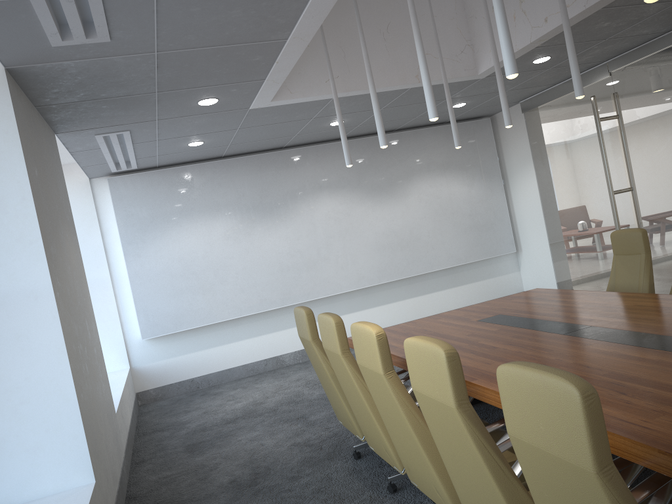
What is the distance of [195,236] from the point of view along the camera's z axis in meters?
8.94

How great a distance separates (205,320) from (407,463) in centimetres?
588

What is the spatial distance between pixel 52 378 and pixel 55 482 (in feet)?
2.29

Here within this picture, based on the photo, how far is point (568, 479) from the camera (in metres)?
1.78

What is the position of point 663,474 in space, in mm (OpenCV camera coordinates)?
(1314, 895, 2338)

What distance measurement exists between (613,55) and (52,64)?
674cm

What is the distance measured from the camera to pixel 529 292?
6388mm

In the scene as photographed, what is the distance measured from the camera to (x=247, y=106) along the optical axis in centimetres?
635

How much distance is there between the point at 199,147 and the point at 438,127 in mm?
4310

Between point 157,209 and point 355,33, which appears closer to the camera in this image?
point 355,33

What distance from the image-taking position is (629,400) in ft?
9.05

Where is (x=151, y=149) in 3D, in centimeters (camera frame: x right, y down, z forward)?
(-240, -133, 757)

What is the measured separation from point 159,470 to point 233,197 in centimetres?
453

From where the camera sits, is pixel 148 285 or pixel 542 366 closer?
pixel 542 366

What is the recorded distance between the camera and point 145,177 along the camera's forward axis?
876cm

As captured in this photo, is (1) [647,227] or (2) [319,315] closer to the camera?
(2) [319,315]

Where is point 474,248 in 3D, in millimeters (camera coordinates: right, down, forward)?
(2467, -64, 10343)

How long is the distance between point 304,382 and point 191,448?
7.21ft

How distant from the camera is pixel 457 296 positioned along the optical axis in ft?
34.3

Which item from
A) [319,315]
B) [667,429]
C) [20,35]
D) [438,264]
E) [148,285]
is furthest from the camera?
[438,264]

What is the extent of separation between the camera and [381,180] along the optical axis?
987 cm

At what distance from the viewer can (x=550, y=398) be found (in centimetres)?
175

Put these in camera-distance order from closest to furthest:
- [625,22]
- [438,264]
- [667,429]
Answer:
[667,429]
[625,22]
[438,264]
